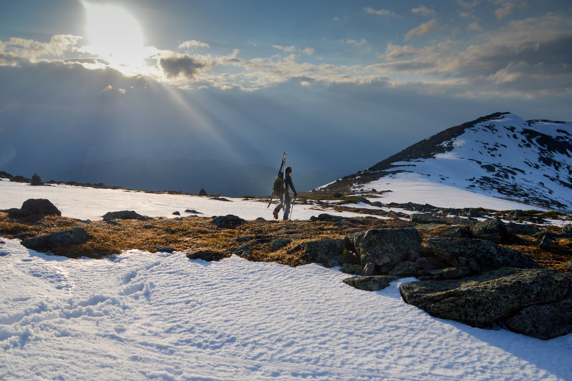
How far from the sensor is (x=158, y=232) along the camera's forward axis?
15.6m

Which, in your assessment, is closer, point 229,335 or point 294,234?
point 229,335

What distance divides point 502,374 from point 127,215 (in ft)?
72.6

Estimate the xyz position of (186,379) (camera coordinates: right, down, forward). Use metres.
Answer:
(-1.74, 3.31, 4.73)

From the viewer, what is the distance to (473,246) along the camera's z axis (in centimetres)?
896

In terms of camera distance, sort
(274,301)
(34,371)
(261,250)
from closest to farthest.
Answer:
1. (34,371)
2. (274,301)
3. (261,250)

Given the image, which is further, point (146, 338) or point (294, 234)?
point (294, 234)

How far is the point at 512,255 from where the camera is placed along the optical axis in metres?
8.74

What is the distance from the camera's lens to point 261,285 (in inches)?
364

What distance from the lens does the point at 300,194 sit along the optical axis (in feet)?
238

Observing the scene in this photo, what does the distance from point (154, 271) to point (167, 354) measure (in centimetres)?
509

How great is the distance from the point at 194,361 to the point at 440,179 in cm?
7984

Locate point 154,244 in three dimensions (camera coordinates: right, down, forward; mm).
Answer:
(-6394, 2631, 13094)

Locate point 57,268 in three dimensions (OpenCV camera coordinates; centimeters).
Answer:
(-736, 252, 870)

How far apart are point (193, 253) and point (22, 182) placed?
200 feet

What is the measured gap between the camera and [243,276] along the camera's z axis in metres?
9.96

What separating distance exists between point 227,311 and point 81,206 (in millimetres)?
23837

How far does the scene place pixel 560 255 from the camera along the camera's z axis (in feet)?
34.4

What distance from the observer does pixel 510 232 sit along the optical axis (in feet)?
44.7

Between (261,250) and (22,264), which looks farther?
(261,250)

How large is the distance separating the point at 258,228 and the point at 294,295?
9.77 m

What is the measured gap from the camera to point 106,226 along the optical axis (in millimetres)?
15758

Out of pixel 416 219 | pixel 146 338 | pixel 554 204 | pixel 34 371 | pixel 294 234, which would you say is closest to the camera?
pixel 34 371
